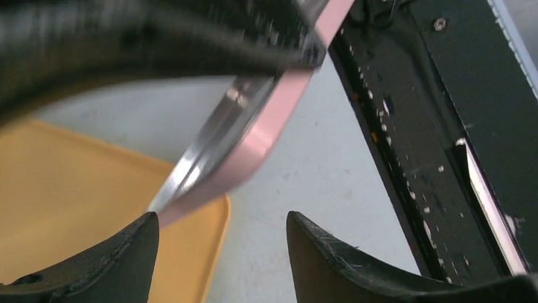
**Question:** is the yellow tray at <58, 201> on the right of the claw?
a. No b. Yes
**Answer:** a

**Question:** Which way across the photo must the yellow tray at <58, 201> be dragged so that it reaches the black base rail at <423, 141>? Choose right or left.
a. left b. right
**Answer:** b

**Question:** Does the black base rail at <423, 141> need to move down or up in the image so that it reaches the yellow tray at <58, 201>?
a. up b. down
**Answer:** b

